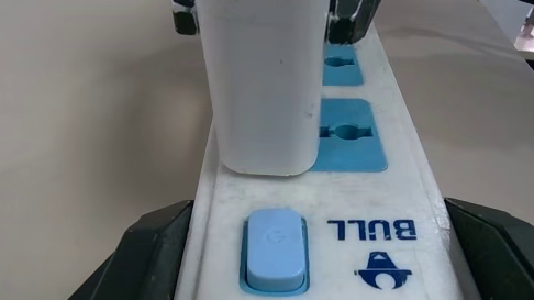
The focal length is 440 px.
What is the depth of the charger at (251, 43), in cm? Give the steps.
Actual size: about 2.2 cm
Endpoints: (202, 41), (324, 48)
Size in the image = sqrt((324 - 202)^2 + (48 - 41)^2) = 122 px
Distance = focal length * actual size / size in the image = 440 * 2.2 / 122 = 7.9 cm
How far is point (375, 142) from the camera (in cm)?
11.2
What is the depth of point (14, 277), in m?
0.11
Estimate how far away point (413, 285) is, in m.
0.08
